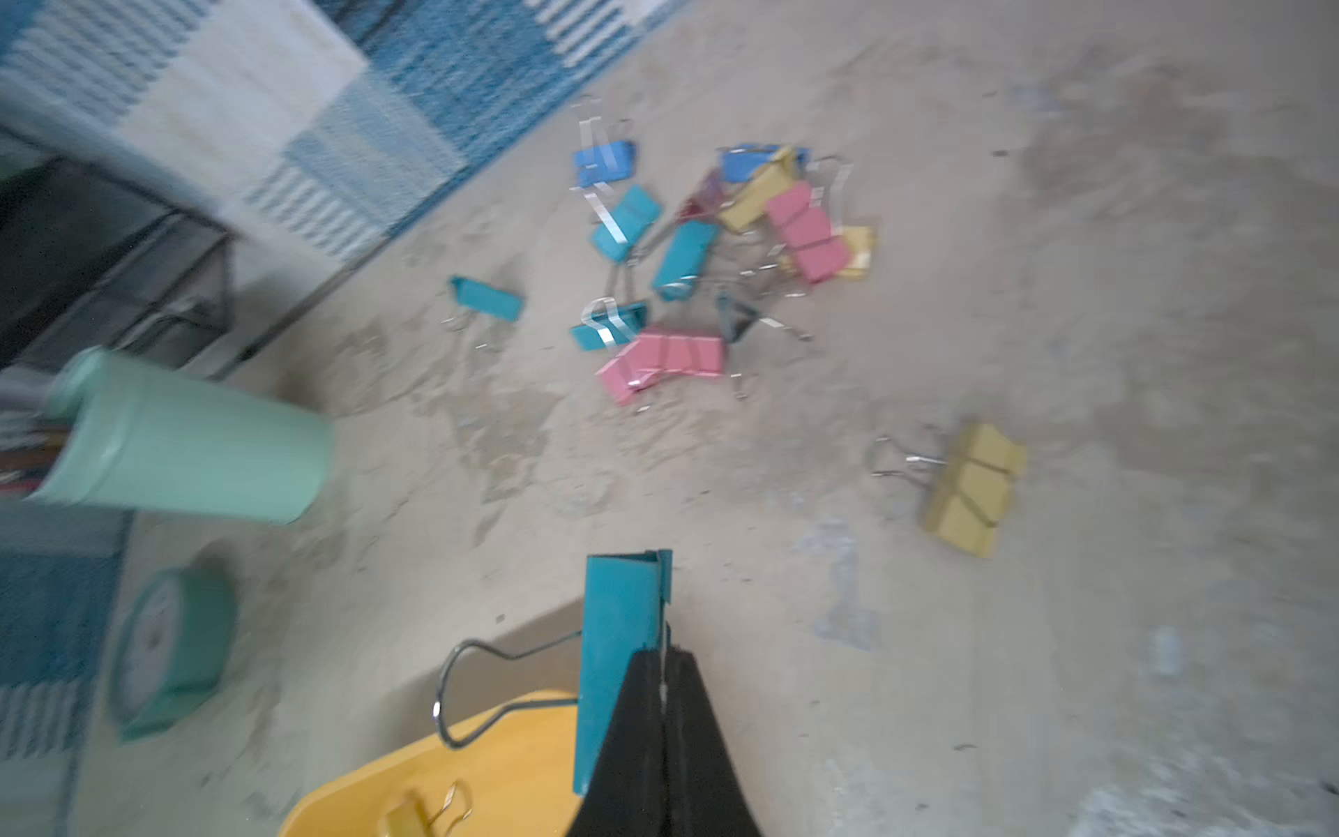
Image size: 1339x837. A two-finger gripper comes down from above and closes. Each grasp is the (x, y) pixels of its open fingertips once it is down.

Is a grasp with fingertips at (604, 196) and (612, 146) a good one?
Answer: Yes

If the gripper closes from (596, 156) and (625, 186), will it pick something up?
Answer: No

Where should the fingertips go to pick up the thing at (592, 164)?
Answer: [[566, 174], [654, 152]]

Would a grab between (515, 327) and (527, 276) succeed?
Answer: No

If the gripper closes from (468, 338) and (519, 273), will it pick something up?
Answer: Yes

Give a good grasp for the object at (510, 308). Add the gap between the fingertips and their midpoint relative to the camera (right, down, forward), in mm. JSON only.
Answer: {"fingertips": [[485, 331], [497, 281]], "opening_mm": 41, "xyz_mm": [-136, -81, 376]}

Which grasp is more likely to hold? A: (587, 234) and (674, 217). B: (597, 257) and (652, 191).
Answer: B

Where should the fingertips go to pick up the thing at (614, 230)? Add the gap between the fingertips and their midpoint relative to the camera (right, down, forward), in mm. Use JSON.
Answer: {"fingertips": [[604, 267], [654, 191]], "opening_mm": 66, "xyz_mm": [-24, -131, 358]}

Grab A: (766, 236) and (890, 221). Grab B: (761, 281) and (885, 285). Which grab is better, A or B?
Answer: A

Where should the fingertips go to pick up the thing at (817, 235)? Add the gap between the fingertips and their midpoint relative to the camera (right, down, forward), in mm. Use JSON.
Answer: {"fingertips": [[776, 280], [850, 214]], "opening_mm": 54, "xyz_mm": [90, -92, 280]}

